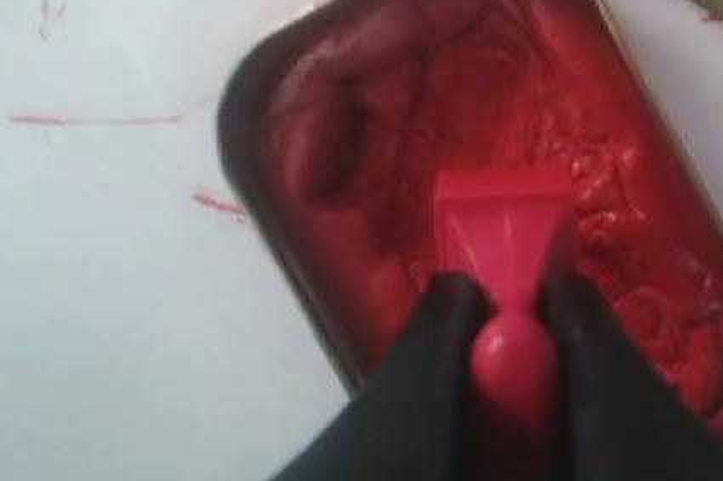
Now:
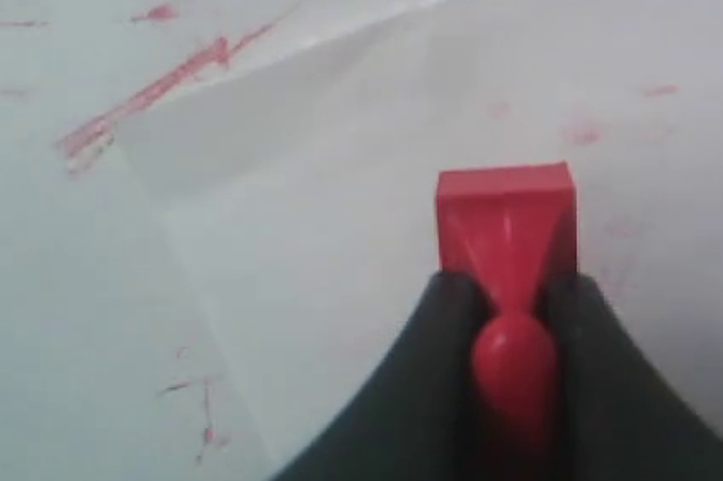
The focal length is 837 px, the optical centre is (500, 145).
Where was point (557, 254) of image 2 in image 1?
moved
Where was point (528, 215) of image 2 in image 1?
moved
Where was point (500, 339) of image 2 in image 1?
moved
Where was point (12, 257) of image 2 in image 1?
out of view
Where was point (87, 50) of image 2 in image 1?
out of view
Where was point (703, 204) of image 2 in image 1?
out of view
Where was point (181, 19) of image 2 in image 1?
out of view
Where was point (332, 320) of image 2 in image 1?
out of view
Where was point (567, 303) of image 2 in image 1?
on the gripper
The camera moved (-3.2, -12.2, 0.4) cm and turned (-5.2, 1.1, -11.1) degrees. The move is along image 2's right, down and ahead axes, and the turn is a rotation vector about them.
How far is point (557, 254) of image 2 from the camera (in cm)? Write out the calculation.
Same point in image 1: it moved, so can't triangulate
Depth: about 11.2 cm
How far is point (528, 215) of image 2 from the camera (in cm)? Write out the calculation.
Same point in image 1: it moved, so can't triangulate
Depth: about 11.1 cm
